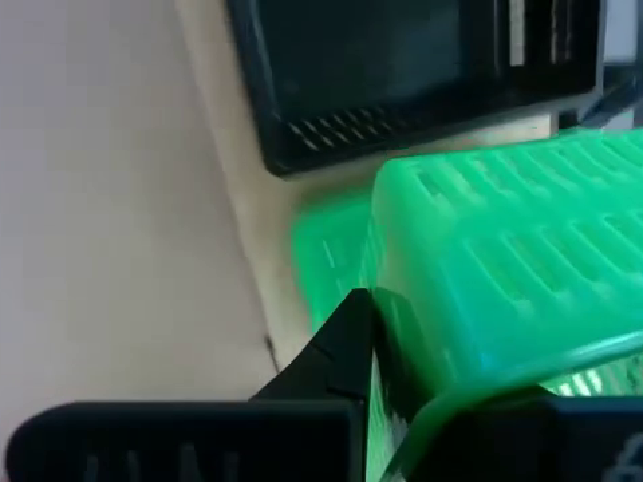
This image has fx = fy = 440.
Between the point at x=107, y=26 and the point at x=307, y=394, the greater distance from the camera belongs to the point at x=107, y=26.
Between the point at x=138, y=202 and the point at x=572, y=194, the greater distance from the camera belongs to the point at x=138, y=202.
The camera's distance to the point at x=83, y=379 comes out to 281 mm.
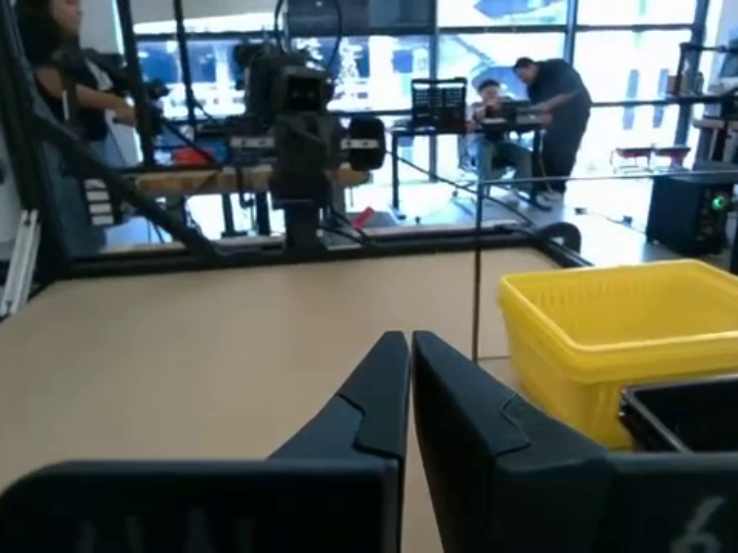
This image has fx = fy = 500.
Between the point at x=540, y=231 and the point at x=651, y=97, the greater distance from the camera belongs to the point at x=651, y=97.
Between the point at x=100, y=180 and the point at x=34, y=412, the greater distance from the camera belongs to the point at x=100, y=180.
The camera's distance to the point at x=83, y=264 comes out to 673 mm.
